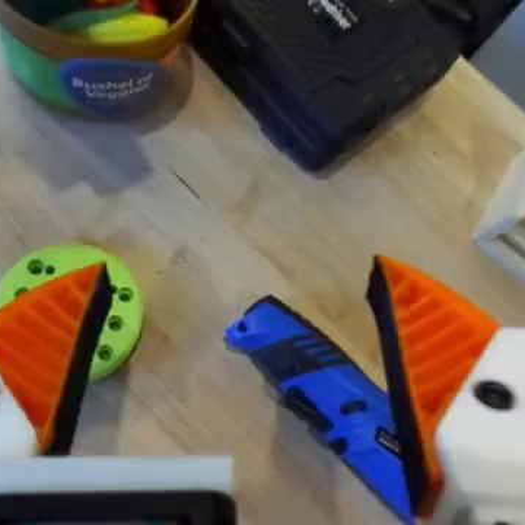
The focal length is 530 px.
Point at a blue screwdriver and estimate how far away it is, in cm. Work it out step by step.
Position in the image: (325, 397)
Edges: (314, 432), (367, 377)
Apparent size = sqrt((367 - 314)^2 + (432 - 377)^2) = 76 px
Actual size: about 4.9 cm
Depth = focal length * actual size / apparent size = 530 * 4.9 / 76 = 34.2 cm
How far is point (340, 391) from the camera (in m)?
0.330
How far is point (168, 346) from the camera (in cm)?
35.1
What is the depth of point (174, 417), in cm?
33.7
